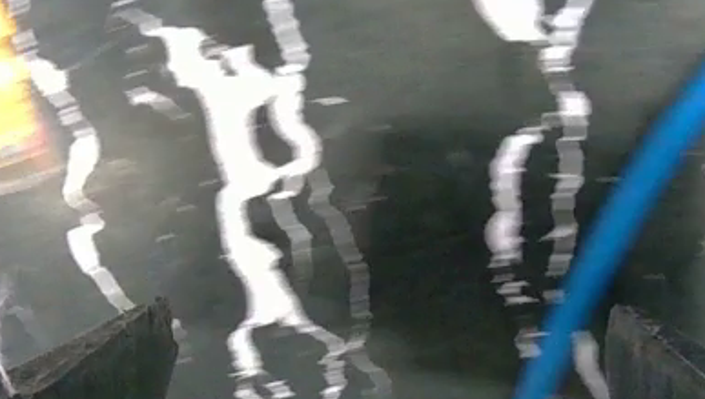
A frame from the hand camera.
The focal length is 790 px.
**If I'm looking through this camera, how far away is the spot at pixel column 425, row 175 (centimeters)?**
15.0 centimeters

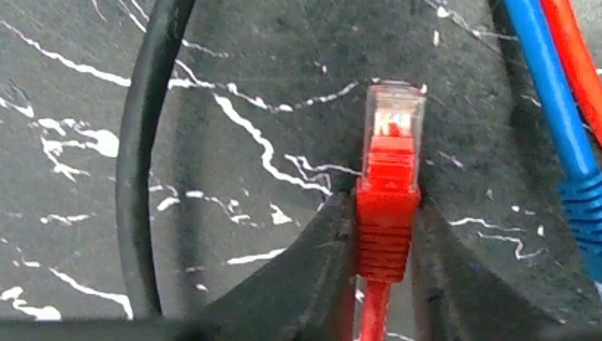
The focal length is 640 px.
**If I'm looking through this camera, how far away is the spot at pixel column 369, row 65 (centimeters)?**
13.4 centimeters

